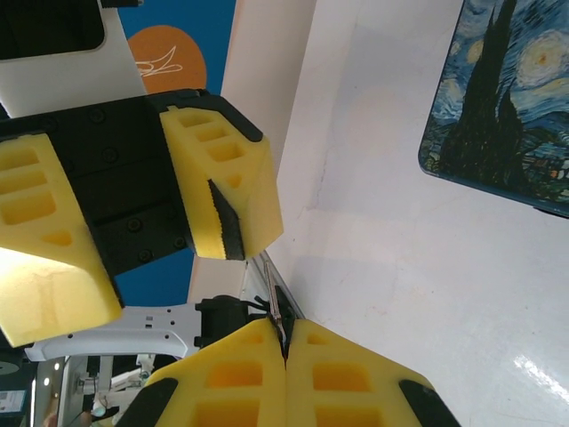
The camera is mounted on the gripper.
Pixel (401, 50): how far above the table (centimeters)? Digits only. 0.0
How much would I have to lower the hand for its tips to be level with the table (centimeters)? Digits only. 18.5
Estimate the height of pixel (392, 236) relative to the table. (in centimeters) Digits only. 0.0
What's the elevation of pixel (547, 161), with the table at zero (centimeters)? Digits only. 7.4
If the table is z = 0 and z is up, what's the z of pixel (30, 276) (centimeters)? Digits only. 24.5
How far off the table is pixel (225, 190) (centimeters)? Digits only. 20.6
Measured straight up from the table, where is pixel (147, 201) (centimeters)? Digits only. 22.6
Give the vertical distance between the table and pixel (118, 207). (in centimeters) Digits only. 23.6
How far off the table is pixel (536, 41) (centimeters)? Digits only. 7.4
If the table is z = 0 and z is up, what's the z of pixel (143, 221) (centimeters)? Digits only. 22.7
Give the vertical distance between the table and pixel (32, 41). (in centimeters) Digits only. 26.7
